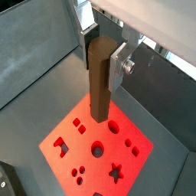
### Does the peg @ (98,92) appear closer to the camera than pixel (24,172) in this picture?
yes

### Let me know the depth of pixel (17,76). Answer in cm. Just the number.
45.0

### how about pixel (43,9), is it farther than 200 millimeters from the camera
yes

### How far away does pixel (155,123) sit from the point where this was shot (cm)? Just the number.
41.8

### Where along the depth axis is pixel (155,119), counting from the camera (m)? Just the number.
0.424

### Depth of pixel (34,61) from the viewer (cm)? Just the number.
47.9

